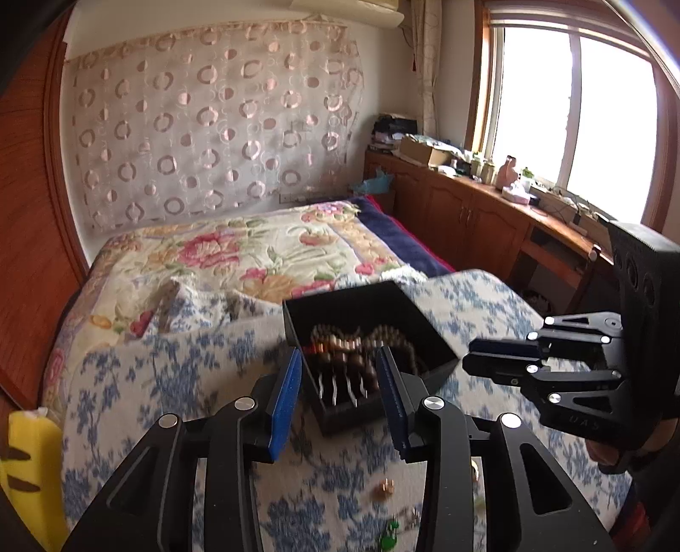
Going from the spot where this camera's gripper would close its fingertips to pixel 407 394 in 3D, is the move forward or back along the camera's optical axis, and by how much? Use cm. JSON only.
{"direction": "back", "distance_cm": 4.6}

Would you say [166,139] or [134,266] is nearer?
[134,266]

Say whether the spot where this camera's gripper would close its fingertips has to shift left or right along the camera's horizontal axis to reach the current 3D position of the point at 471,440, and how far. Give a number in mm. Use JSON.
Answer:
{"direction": "right", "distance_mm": 39}

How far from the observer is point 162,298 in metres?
0.692

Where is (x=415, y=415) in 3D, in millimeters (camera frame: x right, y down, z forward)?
(24, 40, 73)

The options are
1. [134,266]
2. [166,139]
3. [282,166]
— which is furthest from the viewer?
[282,166]

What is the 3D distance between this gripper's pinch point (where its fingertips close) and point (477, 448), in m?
0.083

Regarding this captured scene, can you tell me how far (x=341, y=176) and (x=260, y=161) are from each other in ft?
2.193

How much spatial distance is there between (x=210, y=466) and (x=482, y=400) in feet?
0.889

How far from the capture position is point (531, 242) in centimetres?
102.0

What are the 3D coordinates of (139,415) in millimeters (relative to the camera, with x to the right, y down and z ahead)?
(-200, 126, 181)

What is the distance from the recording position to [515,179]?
121.0 centimetres

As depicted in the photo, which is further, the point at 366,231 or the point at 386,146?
the point at 386,146

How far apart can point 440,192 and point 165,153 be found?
1.887 m

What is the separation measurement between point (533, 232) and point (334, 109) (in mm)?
1645

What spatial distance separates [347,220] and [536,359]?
1224 mm

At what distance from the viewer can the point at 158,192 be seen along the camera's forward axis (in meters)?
1.473

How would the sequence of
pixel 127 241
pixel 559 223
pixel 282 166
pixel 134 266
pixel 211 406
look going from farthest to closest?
pixel 282 166 → pixel 559 223 → pixel 127 241 → pixel 134 266 → pixel 211 406

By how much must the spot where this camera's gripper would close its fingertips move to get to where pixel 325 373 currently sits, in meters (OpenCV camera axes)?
(-0.011, 0.035, 0.076)

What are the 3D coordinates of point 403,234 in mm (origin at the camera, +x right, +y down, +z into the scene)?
(296, -253, 1178)

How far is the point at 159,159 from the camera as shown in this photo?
1.345 m

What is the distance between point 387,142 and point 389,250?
131.8 cm

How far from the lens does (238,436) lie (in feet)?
0.202

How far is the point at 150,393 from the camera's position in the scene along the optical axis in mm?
203

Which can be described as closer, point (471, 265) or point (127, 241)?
point (127, 241)

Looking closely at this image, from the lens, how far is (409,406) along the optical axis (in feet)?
0.254

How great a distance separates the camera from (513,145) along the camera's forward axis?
1355 mm
